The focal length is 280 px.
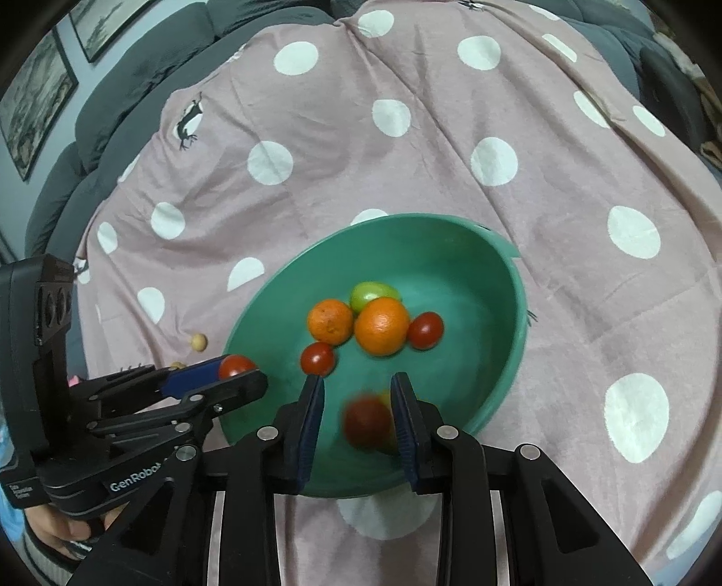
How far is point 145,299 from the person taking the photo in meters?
0.392

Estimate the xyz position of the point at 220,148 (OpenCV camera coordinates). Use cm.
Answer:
(-20.8, -24.1, 32.7)

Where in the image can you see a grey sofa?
[135, 95]

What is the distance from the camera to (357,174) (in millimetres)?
382

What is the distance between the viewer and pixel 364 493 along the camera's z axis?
0.093 metres

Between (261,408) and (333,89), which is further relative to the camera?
(333,89)

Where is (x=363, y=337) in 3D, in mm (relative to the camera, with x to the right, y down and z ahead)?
(3, 21, 209)

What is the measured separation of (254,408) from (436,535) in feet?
0.496

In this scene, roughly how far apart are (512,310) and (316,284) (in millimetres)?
175

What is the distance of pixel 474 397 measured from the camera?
0.169 meters

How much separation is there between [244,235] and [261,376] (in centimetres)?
31.8

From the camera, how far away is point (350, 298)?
25.2 centimetres

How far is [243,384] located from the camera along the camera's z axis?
0.141m

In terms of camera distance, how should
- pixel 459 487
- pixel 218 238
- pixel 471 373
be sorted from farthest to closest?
pixel 218 238
pixel 471 373
pixel 459 487

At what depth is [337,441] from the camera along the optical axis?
18.7 cm

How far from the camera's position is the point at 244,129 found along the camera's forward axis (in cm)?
31.8

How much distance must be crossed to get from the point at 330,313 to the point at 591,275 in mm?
248

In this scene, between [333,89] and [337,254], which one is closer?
[337,254]
